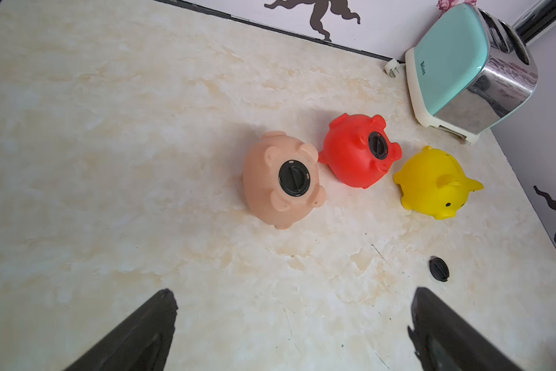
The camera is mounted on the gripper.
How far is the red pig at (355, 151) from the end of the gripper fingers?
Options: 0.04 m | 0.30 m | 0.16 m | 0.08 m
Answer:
0.30 m
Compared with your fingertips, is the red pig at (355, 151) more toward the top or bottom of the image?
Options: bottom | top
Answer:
top
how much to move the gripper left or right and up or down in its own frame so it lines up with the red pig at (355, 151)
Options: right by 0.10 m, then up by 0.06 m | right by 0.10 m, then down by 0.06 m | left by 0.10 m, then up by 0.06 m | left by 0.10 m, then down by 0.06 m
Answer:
right by 0.10 m, then down by 0.06 m
